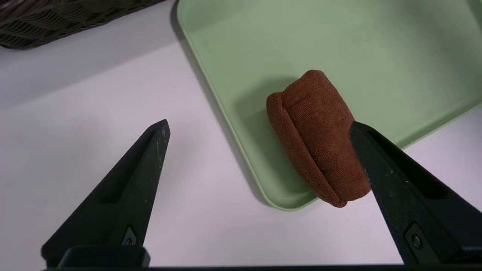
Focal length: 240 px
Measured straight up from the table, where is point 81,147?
roughly 0.000 m
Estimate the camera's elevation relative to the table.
roughly 0.267 m
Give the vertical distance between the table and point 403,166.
roughly 0.187 m
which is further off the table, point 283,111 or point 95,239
point 95,239
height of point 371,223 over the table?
roughly 0.000 m
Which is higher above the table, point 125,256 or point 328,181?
point 125,256
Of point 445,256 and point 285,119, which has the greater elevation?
point 445,256
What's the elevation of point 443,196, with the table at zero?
roughly 0.200 m
